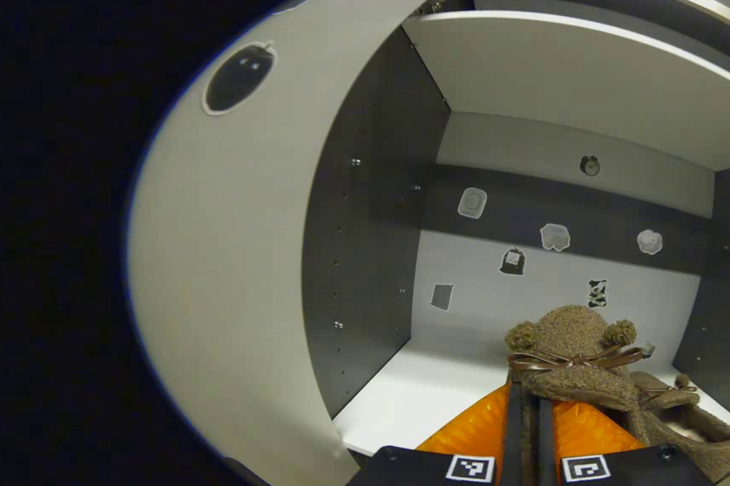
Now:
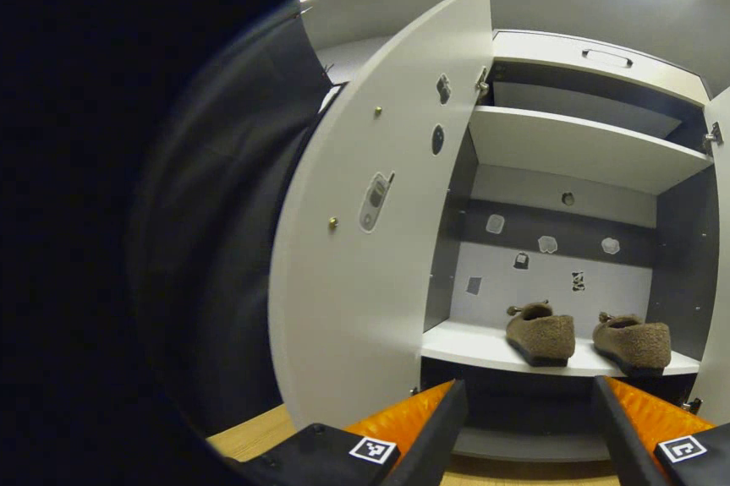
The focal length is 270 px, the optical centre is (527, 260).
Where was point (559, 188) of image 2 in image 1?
[577, 149]
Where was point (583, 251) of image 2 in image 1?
[606, 248]
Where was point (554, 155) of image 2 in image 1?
[573, 95]
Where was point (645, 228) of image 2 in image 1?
[697, 218]
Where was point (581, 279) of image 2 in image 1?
[602, 290]
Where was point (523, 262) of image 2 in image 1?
[515, 263]
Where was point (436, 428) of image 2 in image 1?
on the gripper
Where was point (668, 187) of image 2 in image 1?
out of view
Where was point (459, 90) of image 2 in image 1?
out of view
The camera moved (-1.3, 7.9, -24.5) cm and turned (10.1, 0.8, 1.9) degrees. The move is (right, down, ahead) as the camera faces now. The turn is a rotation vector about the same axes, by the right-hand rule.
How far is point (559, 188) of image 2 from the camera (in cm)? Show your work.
Match in image 1: (577, 149)
Lens distortion: too large to triangulate
Estimated depth ≈ 67.8 cm
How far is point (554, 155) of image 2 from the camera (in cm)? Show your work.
Match in image 1: (573, 95)
Lens distortion: too large to triangulate
Estimated depth ≈ 57.8 cm
